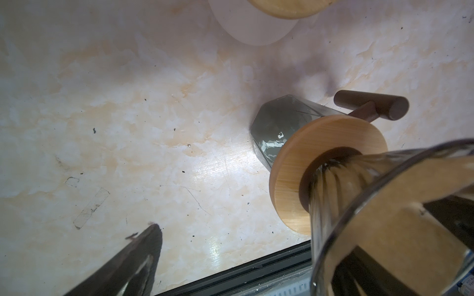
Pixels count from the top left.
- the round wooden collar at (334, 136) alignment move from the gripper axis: right: 0.070 m, then up: 0.037 m
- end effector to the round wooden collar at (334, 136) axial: 0.046 m
